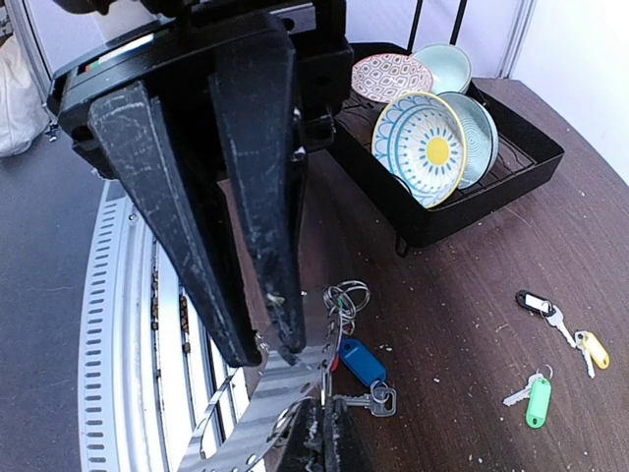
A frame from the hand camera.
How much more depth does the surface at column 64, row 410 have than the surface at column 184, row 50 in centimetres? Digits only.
13.9

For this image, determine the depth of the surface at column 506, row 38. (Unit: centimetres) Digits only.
62.2

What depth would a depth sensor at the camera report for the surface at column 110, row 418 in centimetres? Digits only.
21.4

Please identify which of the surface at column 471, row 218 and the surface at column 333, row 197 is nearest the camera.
surface at column 471, row 218

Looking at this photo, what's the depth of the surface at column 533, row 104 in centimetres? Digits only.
57.6

